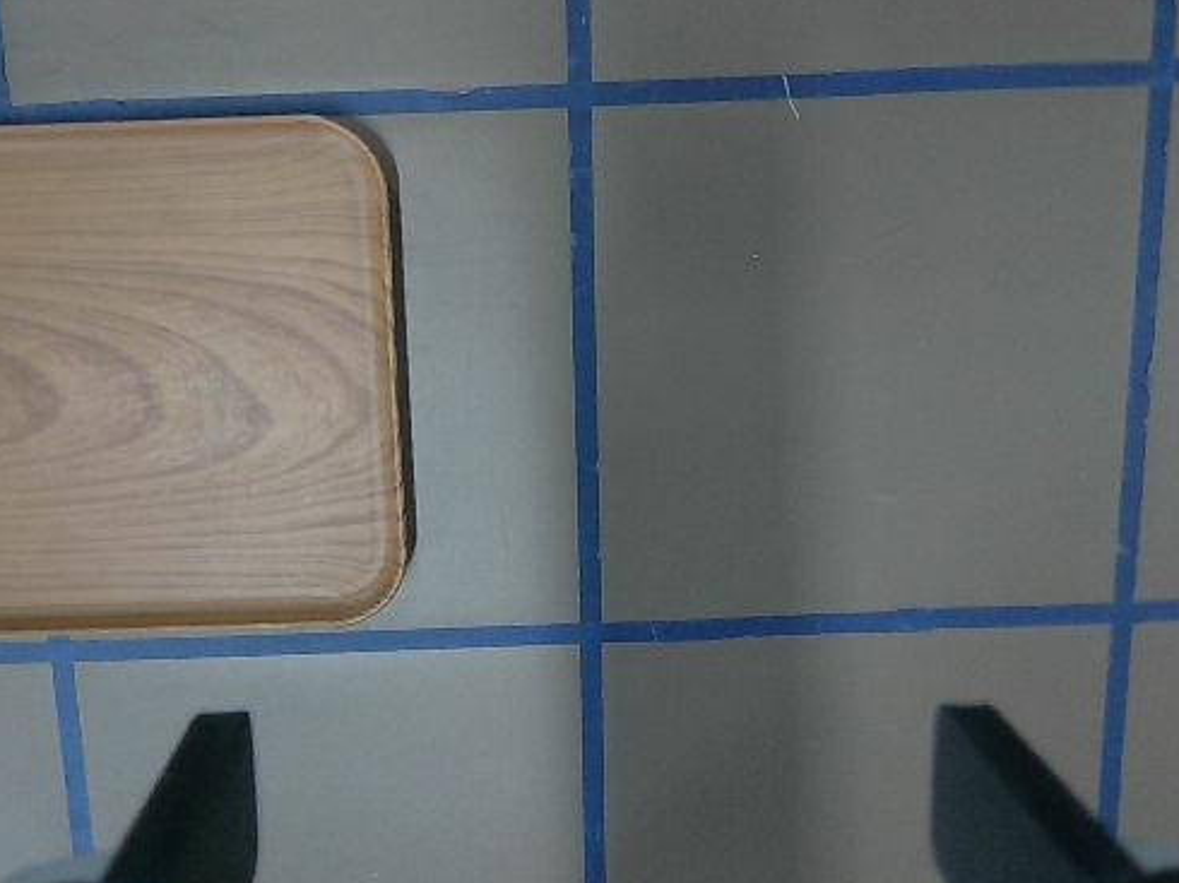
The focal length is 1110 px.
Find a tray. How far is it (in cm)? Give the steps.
Location: (63, 378)
Opposite edges: (53, 129), (67, 630)
Span in the image = √((67 - 53)² + (630 - 129)²) = 501 px
Actual span ≈ 22.3 cm
Depth = focal length × actual span / span in the image = 1110 × 22.3 / 501 = 49.4 cm
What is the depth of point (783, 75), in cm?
46.0
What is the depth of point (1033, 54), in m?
0.458
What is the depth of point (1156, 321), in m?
0.478
